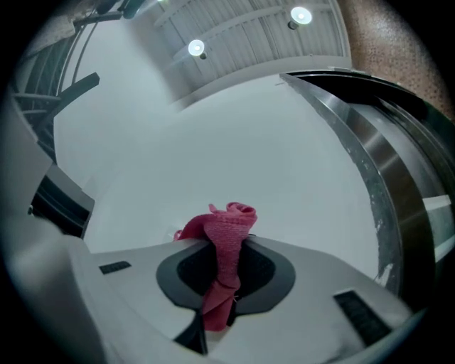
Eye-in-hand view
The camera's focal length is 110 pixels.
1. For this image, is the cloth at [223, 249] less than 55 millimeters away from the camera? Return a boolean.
False
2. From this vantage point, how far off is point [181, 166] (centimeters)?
29.4 centimeters.
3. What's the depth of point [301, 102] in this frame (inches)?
11.5 inches.
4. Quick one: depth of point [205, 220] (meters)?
0.086 meters.
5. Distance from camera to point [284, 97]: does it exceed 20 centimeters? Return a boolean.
True
